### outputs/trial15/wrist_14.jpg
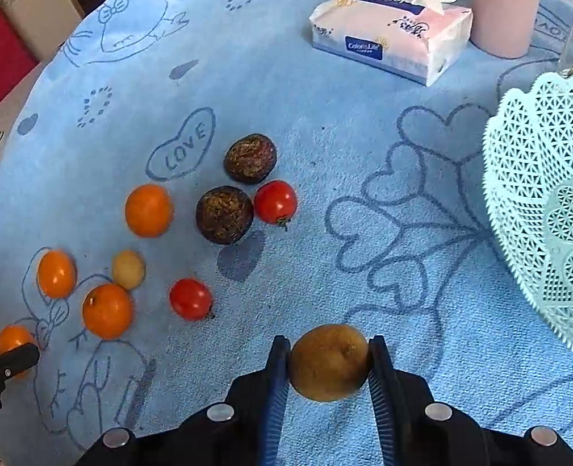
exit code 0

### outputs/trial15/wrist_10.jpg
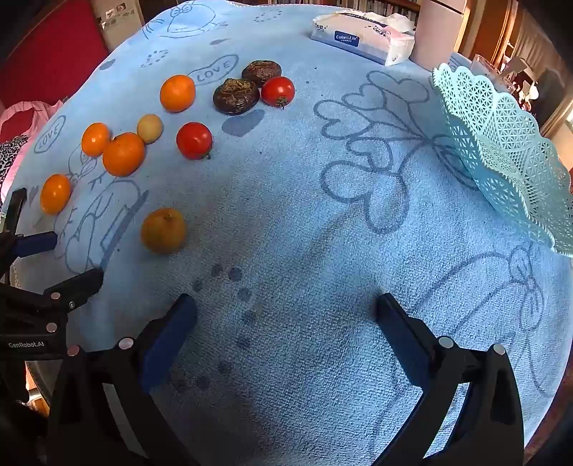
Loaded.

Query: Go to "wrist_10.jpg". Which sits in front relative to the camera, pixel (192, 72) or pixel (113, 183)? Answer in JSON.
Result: {"value": "pixel (113, 183)"}
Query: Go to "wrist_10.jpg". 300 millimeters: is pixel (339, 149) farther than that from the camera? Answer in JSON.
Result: {"value": false}
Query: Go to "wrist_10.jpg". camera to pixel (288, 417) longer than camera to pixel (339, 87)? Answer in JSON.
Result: {"value": false}
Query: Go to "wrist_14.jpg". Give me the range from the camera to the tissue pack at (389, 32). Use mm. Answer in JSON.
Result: {"value_mm": 240}
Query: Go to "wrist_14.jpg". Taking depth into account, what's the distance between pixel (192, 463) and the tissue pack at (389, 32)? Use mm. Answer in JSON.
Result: {"value_mm": 295}
